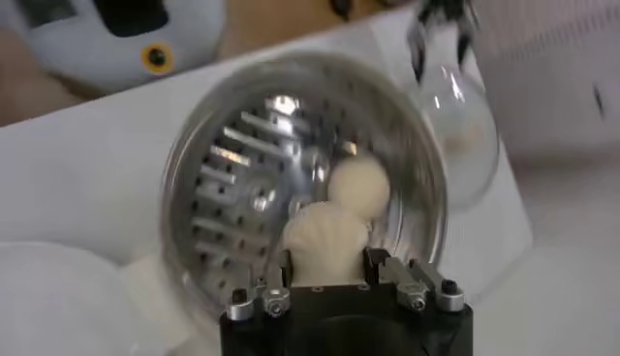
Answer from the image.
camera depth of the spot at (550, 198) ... 95.1 cm
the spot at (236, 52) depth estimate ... 127.9 cm
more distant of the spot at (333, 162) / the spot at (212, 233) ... The spot at (333, 162)
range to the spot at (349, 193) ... 35.6 cm
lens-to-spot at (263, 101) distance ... 35.1 cm
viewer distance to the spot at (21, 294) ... 38.0 cm
